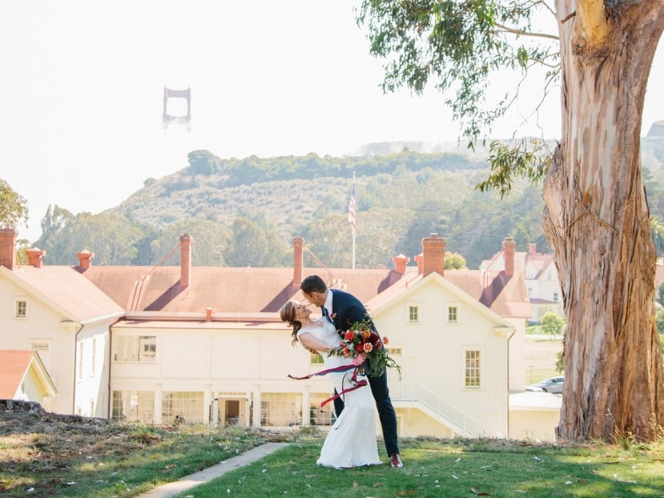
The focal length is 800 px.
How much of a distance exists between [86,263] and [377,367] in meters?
38.2

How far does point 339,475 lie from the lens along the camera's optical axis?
7.96 metres

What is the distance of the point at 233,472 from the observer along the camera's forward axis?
8491mm

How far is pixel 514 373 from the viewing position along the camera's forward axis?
4214 centimetres

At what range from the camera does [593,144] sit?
12.8 m

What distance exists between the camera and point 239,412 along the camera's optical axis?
36.3m

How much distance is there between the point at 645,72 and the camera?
12488 mm

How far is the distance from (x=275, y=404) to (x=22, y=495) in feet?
92.8

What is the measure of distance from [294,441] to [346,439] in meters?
3.29

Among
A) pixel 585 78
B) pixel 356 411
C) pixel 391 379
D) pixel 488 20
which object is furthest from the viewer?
pixel 391 379

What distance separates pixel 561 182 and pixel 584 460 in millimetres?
5611

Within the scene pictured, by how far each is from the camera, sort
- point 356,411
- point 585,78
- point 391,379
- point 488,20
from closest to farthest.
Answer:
point 356,411 → point 585,78 → point 488,20 → point 391,379

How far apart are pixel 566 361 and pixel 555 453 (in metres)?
3.41

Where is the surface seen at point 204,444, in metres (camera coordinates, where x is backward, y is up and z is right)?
(-10.63, -2.61, -1.70)

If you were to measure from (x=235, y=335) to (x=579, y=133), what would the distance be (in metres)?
25.1

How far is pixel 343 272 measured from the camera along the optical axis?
42.9 m

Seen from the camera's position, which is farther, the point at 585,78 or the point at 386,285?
the point at 386,285

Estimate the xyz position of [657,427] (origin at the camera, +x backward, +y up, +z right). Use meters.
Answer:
(-12.17, -2.74, 4.98)

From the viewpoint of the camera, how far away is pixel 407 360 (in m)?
35.4

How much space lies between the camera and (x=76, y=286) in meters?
38.3

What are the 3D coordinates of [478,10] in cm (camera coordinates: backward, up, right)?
(-1680, 502, 309)

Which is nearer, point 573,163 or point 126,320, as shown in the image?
point 573,163

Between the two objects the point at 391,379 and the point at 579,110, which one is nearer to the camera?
the point at 579,110
